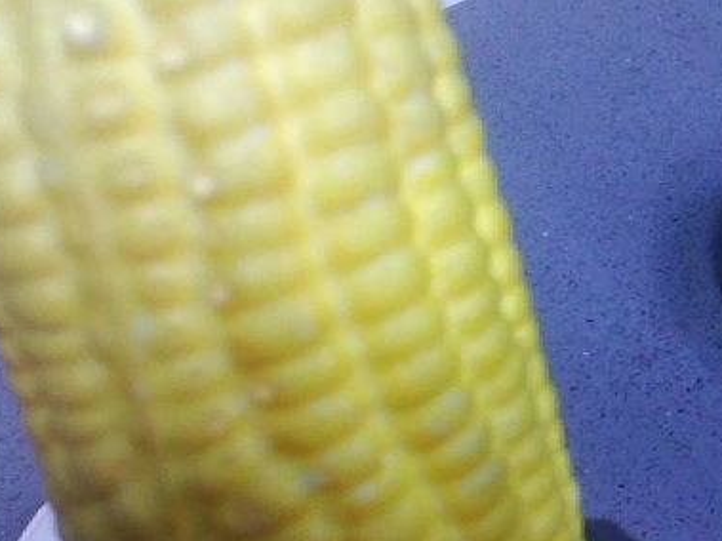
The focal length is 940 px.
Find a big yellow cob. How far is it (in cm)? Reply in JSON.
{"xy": [223, 202], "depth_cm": 6.9}
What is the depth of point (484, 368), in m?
0.08
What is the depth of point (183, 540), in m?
0.08
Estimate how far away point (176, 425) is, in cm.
7.3
